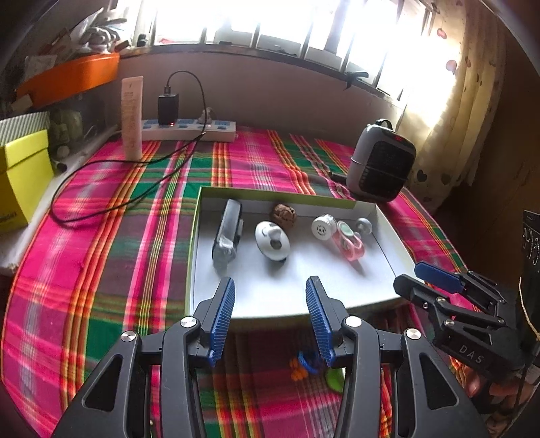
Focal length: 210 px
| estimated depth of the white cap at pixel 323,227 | 0.23 metres |
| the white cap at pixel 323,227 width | 0.03 metres |
